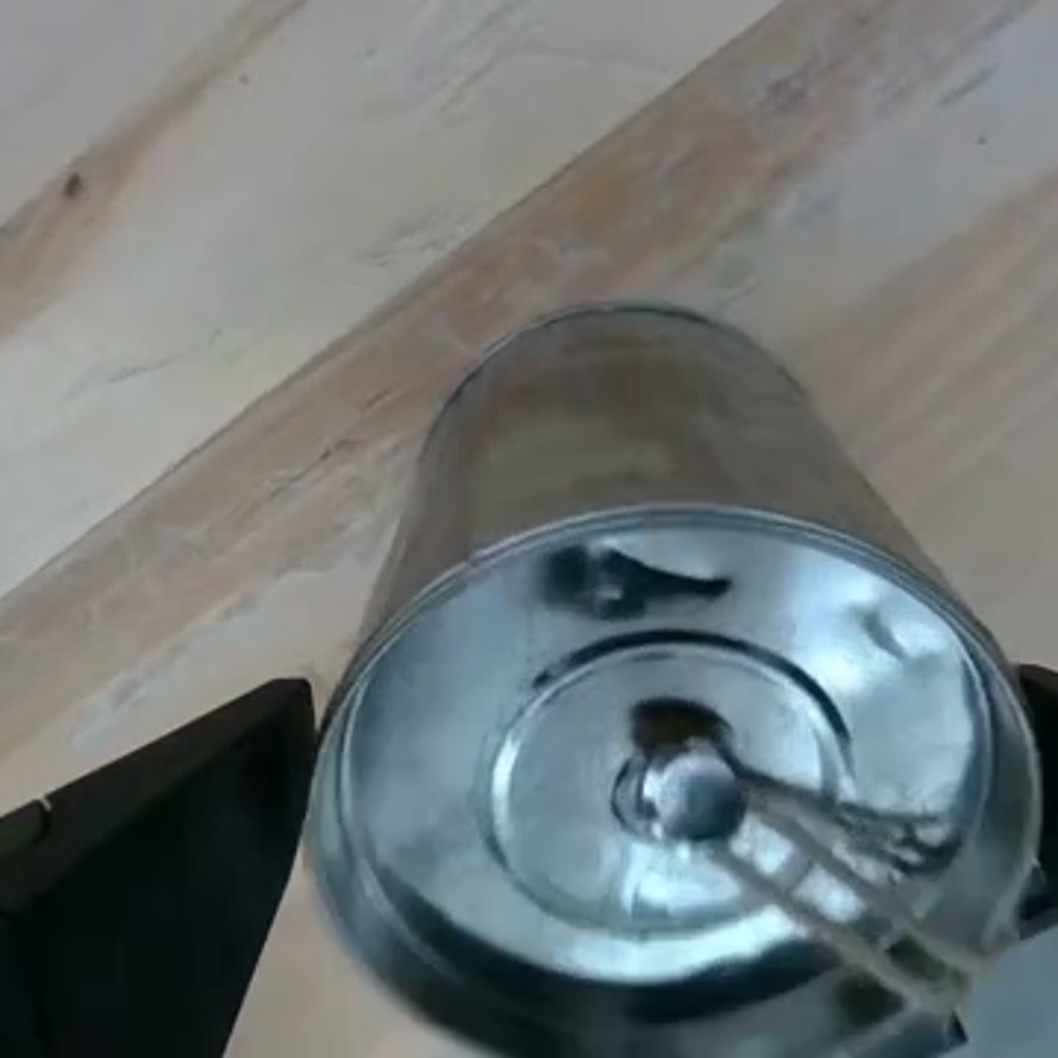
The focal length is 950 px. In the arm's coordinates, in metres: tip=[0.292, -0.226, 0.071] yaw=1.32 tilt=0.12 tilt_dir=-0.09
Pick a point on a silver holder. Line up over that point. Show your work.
Silver holder: pixel (668, 677)
Spot straight below the gripper: (644, 704)
Error right in the image: about 0.001 m
Error up in the image: about 0.013 m
Image right, in the arm's axes = (cos(yaw), sin(yaw)) = (cos(1.32), sin(1.32)) = (0.248, 0.969)
Image up, in the arm's axes = (-sin(yaw), cos(yaw)) = (-0.969, 0.248)
Move = error right * image right + error up * image up = 0.001 * (0.248, 0.969) + 0.013 * (-0.969, 0.248) = (-0.012, 0.004) m
Goal = tip + move = (0.292, -0.226) + (-0.012, 0.004) = (0.280, -0.222) m
Length of the move = sqrt((-0.012)^2 + 0.004^2) = 0.013 m
Lined up before the move (within 0.02 m)? 0.013 < 0.02, so yes
